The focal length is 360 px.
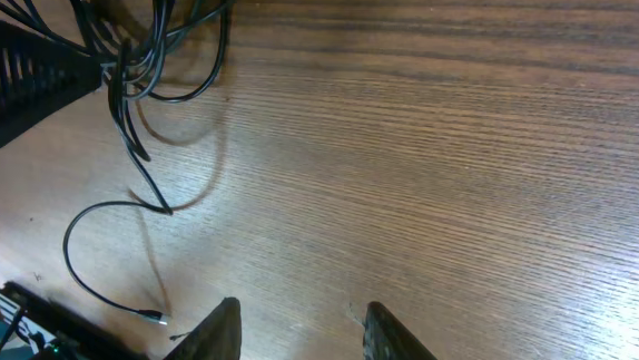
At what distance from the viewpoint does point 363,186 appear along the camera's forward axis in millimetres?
198

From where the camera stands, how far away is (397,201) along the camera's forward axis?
19.1 cm

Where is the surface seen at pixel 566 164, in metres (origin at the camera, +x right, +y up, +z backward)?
(0.101, 0.006, -0.151)

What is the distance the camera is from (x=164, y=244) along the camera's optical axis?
30.2 centimetres

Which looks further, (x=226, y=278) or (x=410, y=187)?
(x=226, y=278)

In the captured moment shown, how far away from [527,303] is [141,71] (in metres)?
0.261

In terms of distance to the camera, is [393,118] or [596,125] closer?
[596,125]

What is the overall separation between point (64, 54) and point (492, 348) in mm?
269

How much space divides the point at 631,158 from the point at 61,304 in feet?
1.896

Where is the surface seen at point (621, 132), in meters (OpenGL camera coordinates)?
(0.114, 0.018, -0.140)

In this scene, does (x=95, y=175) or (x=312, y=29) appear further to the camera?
(x=95, y=175)

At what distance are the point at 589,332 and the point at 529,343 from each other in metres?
0.027

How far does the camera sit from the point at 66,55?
178 mm

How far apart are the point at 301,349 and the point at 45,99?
225 mm

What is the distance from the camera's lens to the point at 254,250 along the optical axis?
0.253 meters

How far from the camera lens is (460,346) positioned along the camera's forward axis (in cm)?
20.1

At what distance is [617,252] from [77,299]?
20.12 inches

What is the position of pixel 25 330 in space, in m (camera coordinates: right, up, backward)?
(-0.403, -0.206, -0.471)

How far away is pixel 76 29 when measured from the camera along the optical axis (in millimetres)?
267

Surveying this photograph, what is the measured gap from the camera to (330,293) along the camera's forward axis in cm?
23.3

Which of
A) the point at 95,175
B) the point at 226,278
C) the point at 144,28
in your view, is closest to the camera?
the point at 144,28

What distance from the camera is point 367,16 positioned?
0.554 feet

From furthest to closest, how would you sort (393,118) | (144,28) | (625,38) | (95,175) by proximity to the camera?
(95,175) → (144,28) → (393,118) → (625,38)
